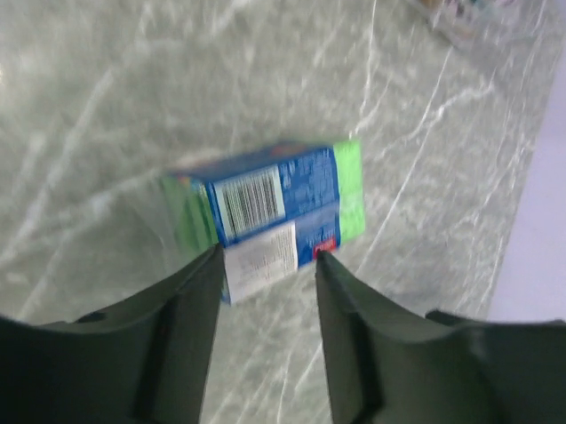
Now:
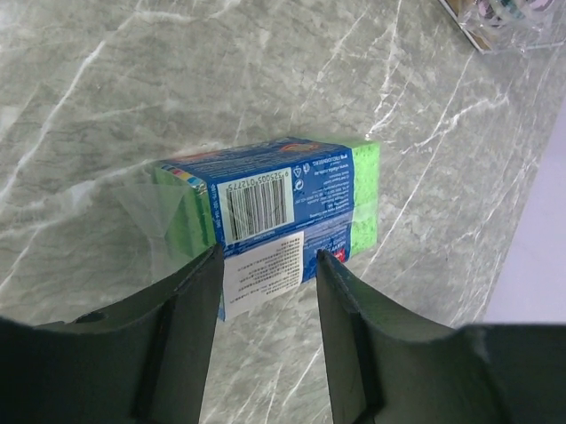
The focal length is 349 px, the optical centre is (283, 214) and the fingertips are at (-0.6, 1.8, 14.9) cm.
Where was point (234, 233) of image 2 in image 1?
[232, 227]
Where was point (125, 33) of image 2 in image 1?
[127, 62]
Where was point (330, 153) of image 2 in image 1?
[313, 150]
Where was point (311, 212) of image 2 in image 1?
[300, 204]
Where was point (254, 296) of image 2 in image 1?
[255, 281]
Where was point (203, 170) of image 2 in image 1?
[202, 174]
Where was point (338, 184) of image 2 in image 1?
[322, 178]
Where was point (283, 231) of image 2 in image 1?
[276, 223]
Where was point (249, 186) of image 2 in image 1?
[242, 185]
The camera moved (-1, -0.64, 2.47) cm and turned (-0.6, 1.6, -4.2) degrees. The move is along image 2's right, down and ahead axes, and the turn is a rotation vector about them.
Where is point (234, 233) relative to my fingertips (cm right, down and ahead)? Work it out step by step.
Same point in image 1: (232, 227)
Lens distortion: small, but the shift is too small to rely on once the turn is undone
Depth by eye ≈ 15.7 cm
Right of the camera = (x − centre x) × depth / focal length = (234 − 283) × 15.7 / 349 = -2.2 cm
Down from the camera = (y − centre y) × depth / focal length = (233 − 214) × 15.7 / 349 = 0.9 cm
Offset = (right, down, depth) − fingertips = (-2.2, 0.9, 15.7) − (-0.6, 1.8, 14.9) = (-1.6, -0.9, 0.8) cm
If I closed now, would that point be between the fingertips? maybe
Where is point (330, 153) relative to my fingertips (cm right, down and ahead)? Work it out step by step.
Same point in image 1: (313, 150)
Lens distortion: small
With the camera's turn undone = (313, 150) rotated by (0.6, -1.6, 4.2) degrees = (308, 148)
Shift in x = 308 − 330 = -22 px
Pixels from centre = 308 − 283 = 25 px
Depth = (focal length × move right − pixels from centre × move ahead) / shift = (349 × (-1) − 25 × 2.47) / (-22) = (-349 − 61.75) / (-22) = -410.75 / (-22) = 18.7 cm
Right of the camera = (x − centre x) × depth / focal length = (330 − 283) × 18.7 / 349 = 2.5 cm
Down from the camera = (y − centre y) × depth / focal length = (153 − 214) × 18.7 / 349 = -3.3 cm
Offset = (right, down, depth) − fingertips = (2.5, -3.3, 18.7) − (-0.6, 1.8, 14.9) = (3.1, -5.1, 3.8) cm
If I closed now, would that point be between the fingertips? no
